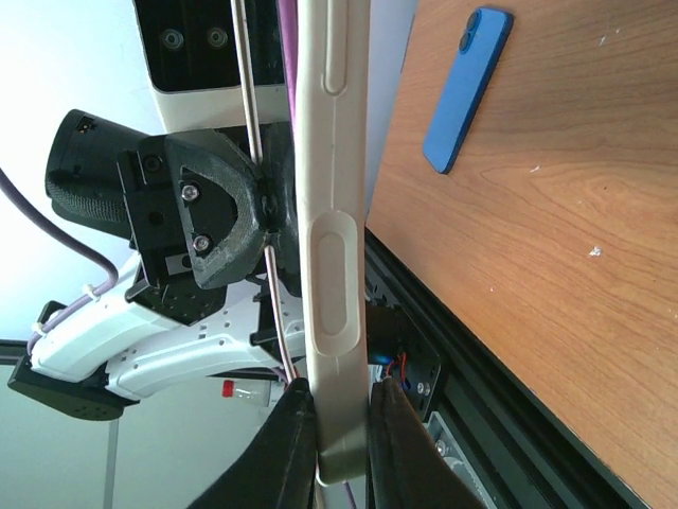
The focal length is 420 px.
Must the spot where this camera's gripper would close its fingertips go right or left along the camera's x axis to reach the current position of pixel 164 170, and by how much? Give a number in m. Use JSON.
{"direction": "left", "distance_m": 0.077}

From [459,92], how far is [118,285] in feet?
1.16

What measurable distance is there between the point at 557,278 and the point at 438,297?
0.492 feet

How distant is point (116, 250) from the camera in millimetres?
661

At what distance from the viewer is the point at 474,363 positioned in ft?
1.07

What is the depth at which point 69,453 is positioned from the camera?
33.32 inches

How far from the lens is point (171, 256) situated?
0.20 meters

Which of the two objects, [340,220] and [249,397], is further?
[249,397]

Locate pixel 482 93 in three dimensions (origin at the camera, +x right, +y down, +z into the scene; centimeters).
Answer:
(12.7, -14.0, 36.5)

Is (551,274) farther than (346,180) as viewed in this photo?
Yes

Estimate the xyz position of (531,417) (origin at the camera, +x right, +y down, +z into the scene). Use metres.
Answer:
(0.123, 0.105, 0.263)

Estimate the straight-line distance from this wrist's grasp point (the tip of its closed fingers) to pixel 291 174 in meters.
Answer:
0.06

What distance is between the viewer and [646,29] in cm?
21.8

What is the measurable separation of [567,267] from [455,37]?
303mm

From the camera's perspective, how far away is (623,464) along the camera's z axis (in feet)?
0.65

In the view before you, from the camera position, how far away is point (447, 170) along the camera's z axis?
15.93 inches

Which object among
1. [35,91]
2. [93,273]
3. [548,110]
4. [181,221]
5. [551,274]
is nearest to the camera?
[181,221]

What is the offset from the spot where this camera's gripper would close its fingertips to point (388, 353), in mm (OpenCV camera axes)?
(48, 69, 321)

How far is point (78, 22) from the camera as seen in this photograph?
553 millimetres

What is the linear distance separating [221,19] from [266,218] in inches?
4.09

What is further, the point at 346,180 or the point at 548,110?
the point at 548,110

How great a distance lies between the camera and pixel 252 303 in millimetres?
413

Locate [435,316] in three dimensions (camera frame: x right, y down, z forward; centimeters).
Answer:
(9.3, 6.1, 39.6)

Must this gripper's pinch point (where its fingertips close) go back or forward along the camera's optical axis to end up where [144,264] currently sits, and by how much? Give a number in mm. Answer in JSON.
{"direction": "forward", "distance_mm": 94}

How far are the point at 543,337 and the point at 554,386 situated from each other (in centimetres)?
3.0

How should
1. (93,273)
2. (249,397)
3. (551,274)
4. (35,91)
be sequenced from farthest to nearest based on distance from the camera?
(249,397) → (93,273) → (35,91) → (551,274)

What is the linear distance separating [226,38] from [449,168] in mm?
277
